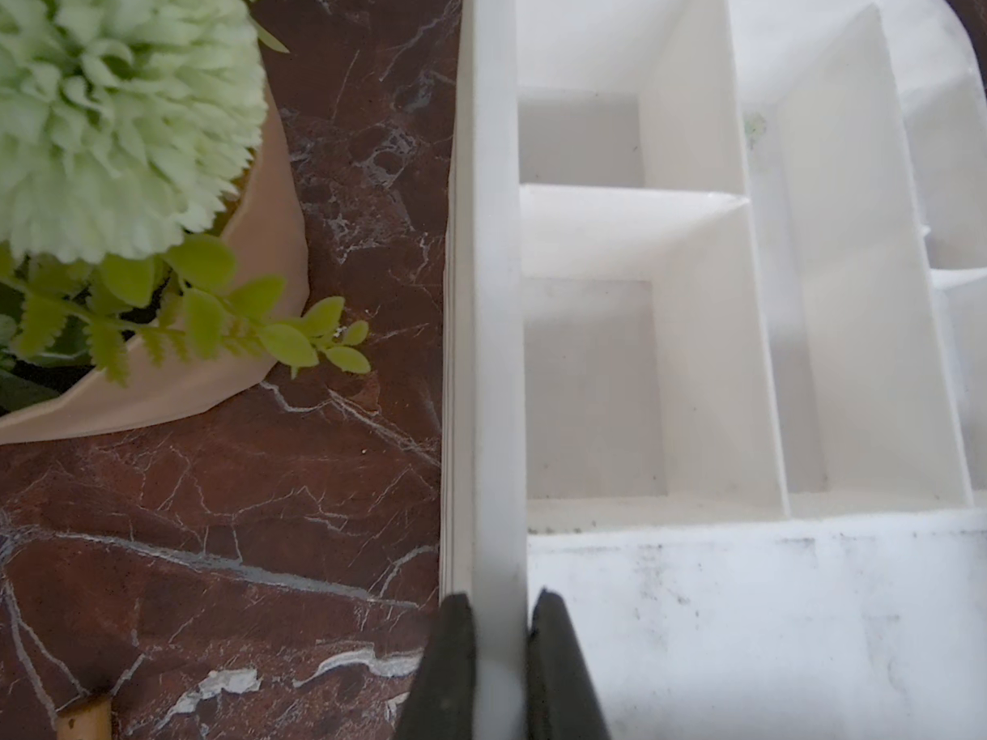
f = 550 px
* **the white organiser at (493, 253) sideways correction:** left 0.2 centimeters
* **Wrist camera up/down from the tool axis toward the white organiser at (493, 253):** up
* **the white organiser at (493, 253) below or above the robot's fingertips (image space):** above
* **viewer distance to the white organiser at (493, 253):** 9.8 centimeters
